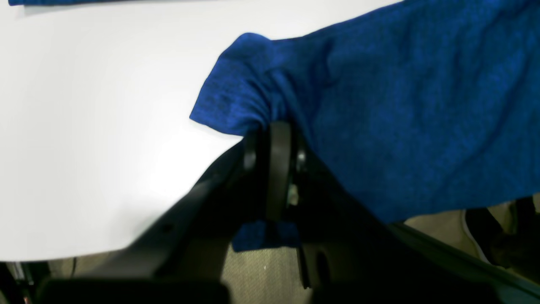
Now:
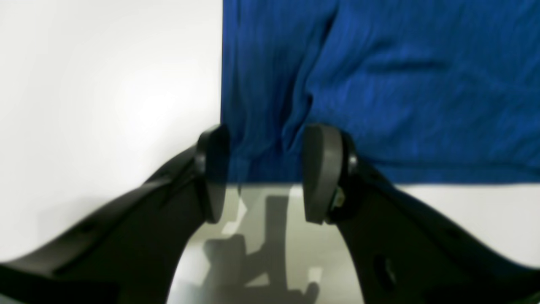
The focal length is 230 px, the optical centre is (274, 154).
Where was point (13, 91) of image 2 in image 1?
out of view
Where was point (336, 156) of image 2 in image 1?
moved
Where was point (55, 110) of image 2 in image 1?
out of view
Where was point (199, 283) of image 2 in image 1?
out of view
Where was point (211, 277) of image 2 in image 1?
out of view
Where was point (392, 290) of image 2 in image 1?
on the gripper
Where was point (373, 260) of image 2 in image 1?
on the gripper
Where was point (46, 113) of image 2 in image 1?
out of view
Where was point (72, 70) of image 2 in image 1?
out of view
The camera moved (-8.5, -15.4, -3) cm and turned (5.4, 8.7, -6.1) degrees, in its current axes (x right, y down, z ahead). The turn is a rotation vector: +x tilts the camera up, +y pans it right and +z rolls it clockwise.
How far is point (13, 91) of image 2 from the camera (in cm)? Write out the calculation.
Same point in image 1: out of view, so can't triangulate
Depth by eye ≈ 10.7 cm
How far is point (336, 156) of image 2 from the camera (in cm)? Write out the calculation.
Same point in image 1: it moved, so can't triangulate
Depth by eye ≈ 8.2 cm
